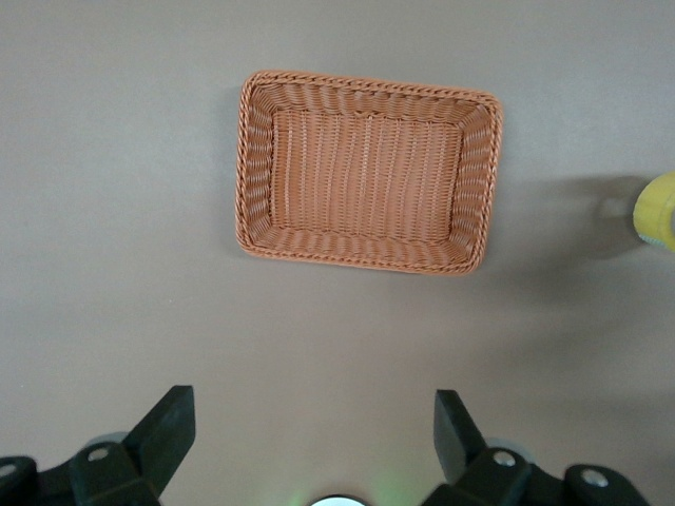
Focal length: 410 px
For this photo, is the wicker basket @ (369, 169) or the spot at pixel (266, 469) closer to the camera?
wicker basket @ (369, 169)
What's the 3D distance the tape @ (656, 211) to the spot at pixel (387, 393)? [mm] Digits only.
471
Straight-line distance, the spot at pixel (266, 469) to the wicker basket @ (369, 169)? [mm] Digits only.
536
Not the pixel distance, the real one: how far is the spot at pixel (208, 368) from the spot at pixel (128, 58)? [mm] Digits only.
484
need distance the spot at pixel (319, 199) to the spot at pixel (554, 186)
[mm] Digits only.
353
